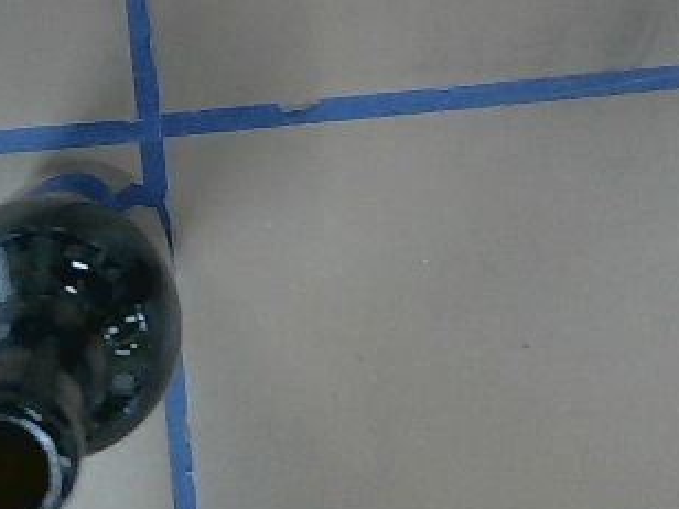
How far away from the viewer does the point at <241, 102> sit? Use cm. Maybe 41.8cm.
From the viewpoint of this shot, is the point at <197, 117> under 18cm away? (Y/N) N
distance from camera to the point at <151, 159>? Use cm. Around 41.6cm.
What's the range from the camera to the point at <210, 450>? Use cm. Roughly 44.5cm.
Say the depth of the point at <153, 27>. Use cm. Approximately 40.6cm.
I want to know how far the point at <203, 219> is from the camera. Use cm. Roughly 42.5cm.
